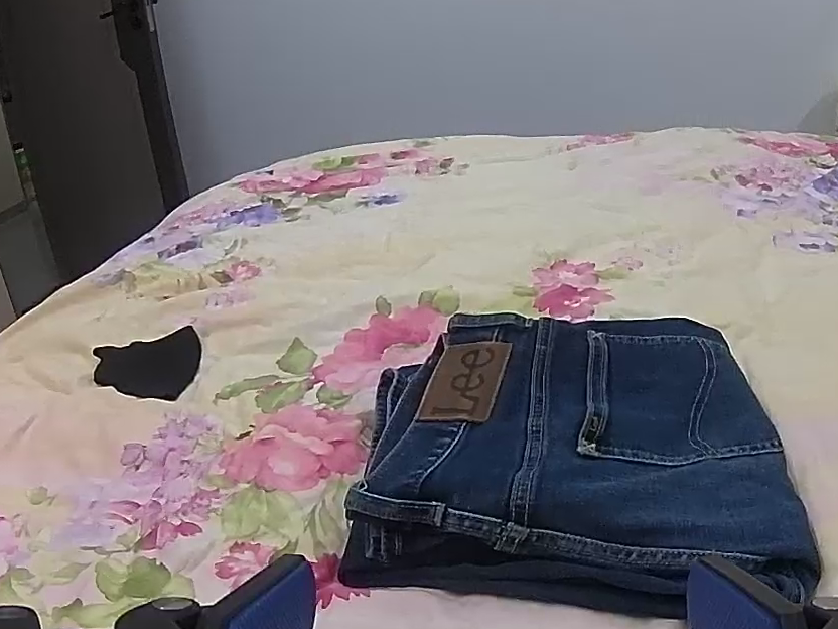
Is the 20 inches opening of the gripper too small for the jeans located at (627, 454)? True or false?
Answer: False.
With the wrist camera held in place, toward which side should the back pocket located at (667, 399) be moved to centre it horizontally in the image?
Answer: left
